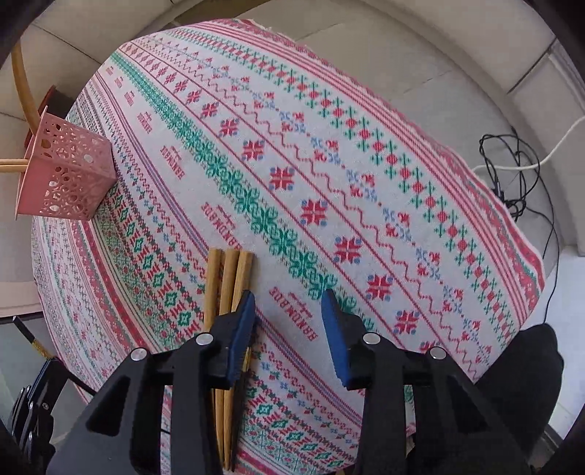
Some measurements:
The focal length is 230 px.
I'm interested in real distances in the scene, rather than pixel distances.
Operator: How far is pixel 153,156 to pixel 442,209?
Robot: 21.8 cm
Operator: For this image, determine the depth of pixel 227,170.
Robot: 14.1 cm
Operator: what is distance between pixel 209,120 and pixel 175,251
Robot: 10.1 cm
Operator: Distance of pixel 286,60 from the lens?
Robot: 13.3 cm
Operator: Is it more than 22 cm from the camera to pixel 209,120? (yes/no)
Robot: no
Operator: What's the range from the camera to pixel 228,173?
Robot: 14.0 cm
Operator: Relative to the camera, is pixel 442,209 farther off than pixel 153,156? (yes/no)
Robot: no
